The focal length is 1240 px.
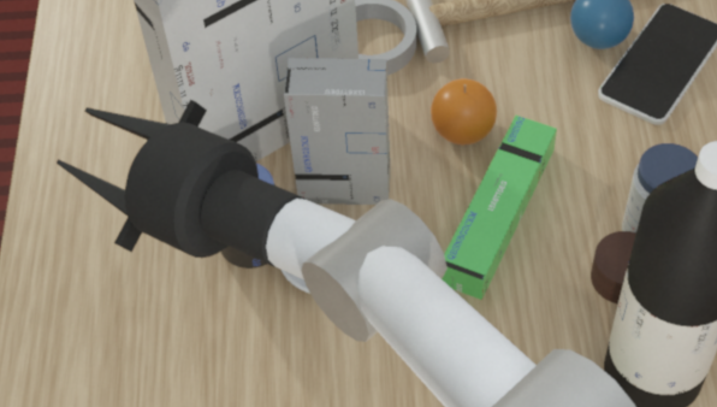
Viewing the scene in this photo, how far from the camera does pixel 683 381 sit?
1.03 m

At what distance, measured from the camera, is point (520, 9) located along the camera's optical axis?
1.35 metres

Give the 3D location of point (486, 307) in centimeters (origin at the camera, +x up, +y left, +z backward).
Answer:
(-9.7, -11.9, -114.9)

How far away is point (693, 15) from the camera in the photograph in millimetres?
1340

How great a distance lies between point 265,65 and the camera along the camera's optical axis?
116.2 centimetres

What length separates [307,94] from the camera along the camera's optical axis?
3.572ft

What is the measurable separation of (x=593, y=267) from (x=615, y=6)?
0.30 meters

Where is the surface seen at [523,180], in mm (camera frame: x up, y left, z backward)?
(23, -159, -1186)

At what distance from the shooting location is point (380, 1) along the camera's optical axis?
1.35 metres

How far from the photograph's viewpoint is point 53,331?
1.15 m

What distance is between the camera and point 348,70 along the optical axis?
3.618 feet

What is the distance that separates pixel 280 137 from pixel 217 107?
11.2 cm

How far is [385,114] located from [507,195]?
15.3cm
